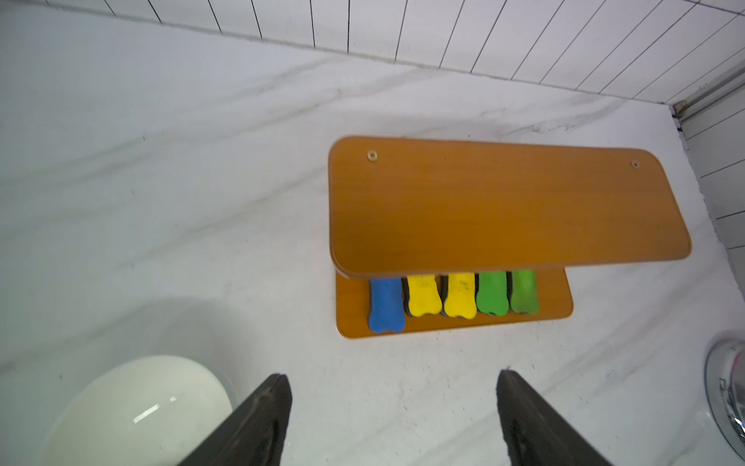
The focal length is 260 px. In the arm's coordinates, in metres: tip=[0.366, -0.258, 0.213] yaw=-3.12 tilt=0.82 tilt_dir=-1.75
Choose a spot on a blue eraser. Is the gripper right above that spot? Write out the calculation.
Blue eraser: at (386, 293)
Where the gripper would land: (348, 347)
Offset right in the image ≈ 0.035 m
Offset up in the image ≈ 0.049 m
Image right, in the arm's axes = (cos(yaw), sin(yaw)) = (cos(-3.12), sin(-3.12)) = (-1.000, -0.022)
Image up, in the arm's axes = (-sin(yaw), cos(yaw)) = (0.022, -1.000)
Move = offset right × image right + offset up × image up = 0.035 × (-1.000, -0.022) + 0.049 × (0.022, -1.000) = (-0.034, -0.050) m
Goal = tip + move = (0.366, -0.258) + (-0.034, -0.050) = (0.332, -0.308) m
Distance to move = √((-0.034)² + (-0.050)²) = 0.060 m
Lined up (within 0.02 m)? 0.060 ≥ 0.02, so no
